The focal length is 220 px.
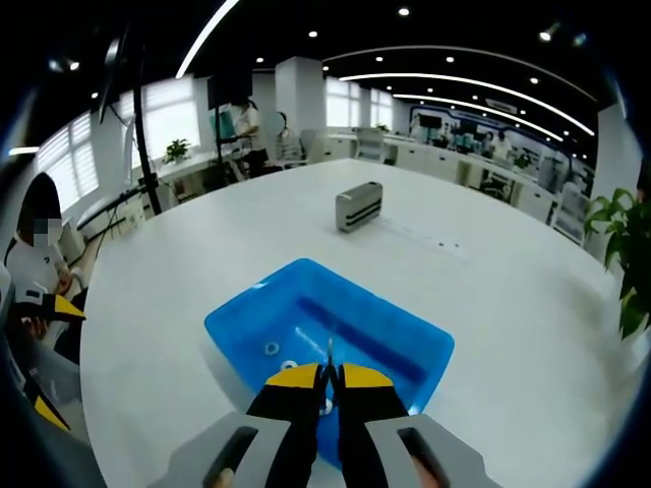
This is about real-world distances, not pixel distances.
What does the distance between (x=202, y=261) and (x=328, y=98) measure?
576.3 cm

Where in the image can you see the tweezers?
(330, 354)

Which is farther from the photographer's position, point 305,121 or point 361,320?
point 305,121

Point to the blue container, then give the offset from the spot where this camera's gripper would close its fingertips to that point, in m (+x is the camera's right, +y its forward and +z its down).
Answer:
(229, 341), offset (-0.093, 0.044, 0.011)

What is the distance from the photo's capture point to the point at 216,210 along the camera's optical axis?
0.483m

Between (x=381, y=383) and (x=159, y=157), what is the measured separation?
14.539 feet

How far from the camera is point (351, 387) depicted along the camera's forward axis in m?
0.078

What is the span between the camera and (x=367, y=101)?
16.042 feet

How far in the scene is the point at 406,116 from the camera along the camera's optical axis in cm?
523.4

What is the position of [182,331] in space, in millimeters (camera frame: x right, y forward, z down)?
(-167, 196, 82)

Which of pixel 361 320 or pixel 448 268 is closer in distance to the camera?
pixel 361 320

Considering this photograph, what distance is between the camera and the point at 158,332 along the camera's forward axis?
18.9 cm

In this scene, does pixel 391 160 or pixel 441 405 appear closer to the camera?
pixel 441 405

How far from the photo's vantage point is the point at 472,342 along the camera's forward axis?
0.603 feet

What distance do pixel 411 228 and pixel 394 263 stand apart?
0.130 m

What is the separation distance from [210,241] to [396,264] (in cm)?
32.7

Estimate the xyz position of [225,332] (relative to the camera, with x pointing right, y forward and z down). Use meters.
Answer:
(-0.089, 0.165, 0.063)

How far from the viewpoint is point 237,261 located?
0.306m

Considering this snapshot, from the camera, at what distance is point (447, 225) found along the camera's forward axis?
410mm
